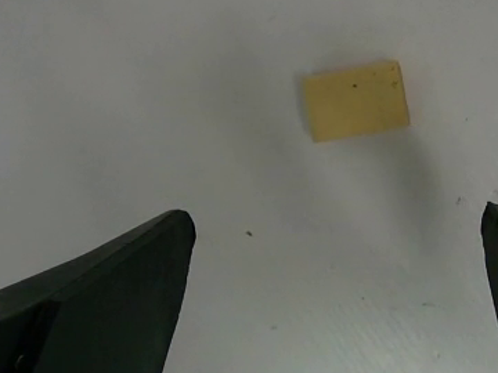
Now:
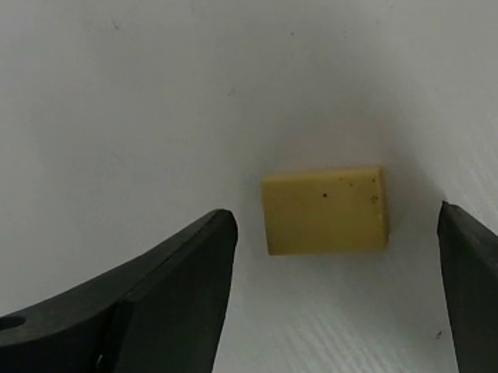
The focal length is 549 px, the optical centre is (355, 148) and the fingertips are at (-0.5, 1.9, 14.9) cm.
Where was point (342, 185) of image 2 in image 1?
[367, 75]
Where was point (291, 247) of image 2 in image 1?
[329, 134]
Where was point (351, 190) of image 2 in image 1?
[375, 79]
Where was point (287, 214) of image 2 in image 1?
[323, 105]
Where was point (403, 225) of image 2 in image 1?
[421, 108]
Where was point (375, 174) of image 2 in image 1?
[394, 64]
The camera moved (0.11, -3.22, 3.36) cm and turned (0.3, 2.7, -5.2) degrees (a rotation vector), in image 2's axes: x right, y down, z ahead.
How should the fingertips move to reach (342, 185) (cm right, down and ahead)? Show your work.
Match in image 1: (367, 75)
Lens distortion: small
Without the rotation = (367, 75) rotated by (-0.3, -2.7, 5.2) degrees = (348, 78)
Shift in y = 78 - 185 = -107 px
Pixels from centre = 78 - 148 = -70 px
Depth = (focal length × move down - pixels from centre × move ahead) / shift = (549 × (-3.22) - (-70) × 3.36) / (-107) = (-1767.78 - (-235.2)) / (-107) = -1532.58 / (-107) = 14.3 cm
Right of the camera = (x - centre x) × depth / focal length = (342 - 355) × 14.3 / 549 = -0.3 cm
Down from the camera = (y - centre y) × depth / focal length = (185 - 148) × 14.3 / 549 = 1.0 cm
Offset = (right, down, depth) - fingertips = (-0.3, 1.0, 14.3) - (-0.5, 1.9, 14.9) = (0.2, -0.9, -0.6) cm
If I closed now, would that point be between the fingertips? maybe
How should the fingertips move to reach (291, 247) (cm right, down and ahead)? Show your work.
Match in image 1: (329, 134)
Lens distortion: small
Without the rotation = (329, 134) rotated by (-0.3, -2.7, 5.2) degrees = (304, 133)
Shift in y = 133 - 247 = -114 px
Pixels from centre = 133 - 148 = -15 px
Depth = (focal length × move down - pixels from centre × move ahead) / shift = (549 × (-3.22) - (-15) × 3.36) / (-114) = (-1767.78 - (-50.4)) / (-114) = -1717.38 / (-114) = 15.1 cm
Right of the camera = (x - centre x) × depth / focal length = (291 - 355) × 15.1 / 549 = -1.8 cm
Down from the camera = (y - centre y) × depth / focal length = (247 - 148) × 15.1 / 549 = 2.7 cm
Offset = (right, down, depth) - fingertips = (-1.8, 2.7, 15.1) - (-0.5, 1.9, 14.9) = (-1.3, 0.8, 0.2) cm
If I closed now, would that point be between the fingertips? yes
